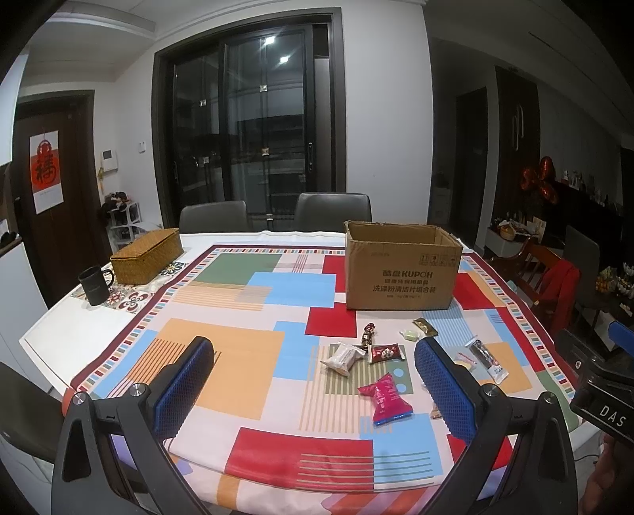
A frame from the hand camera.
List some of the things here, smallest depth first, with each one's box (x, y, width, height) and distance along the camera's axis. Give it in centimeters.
red snack packet: [358, 373, 55, 53]; 27.2 cm
white candy wrapper: [465, 336, 44, 49]; 29.6 cm
white candy wrapper: [321, 342, 45, 34]; 35.8 cm
red snack packet: [368, 344, 37, 19]; 36.8 cm
brown candy packet: [355, 323, 20, 27]; 40.0 cm
white candy wrapper: [399, 330, 22, 12]; 41.0 cm
brown candy packet: [412, 317, 27, 20]; 41.7 cm
cardboard box: [345, 221, 117, 89]; 44.4 cm
brown woven basket: [111, 229, 72, 56]; 58.2 cm
black chair: [179, 200, 72, 34]; 106.1 cm
black chair: [294, 193, 78, 40]; 118.4 cm

